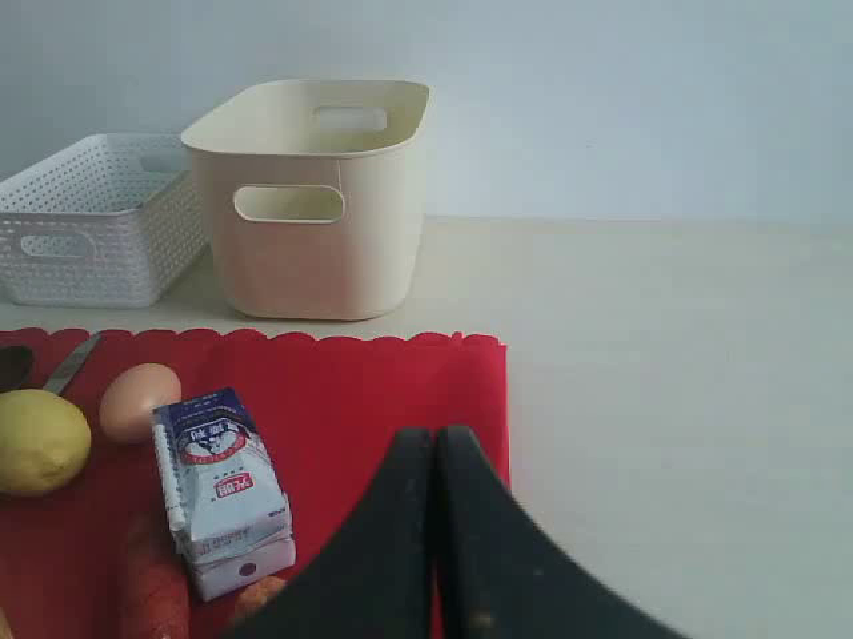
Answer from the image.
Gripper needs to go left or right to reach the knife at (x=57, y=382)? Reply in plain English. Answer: For the knife at (x=57, y=382), it's left.
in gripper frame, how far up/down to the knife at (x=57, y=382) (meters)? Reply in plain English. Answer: It's 0.145 m down in the gripper's frame.
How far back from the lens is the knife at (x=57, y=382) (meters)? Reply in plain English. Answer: Looks like 0.460 m.
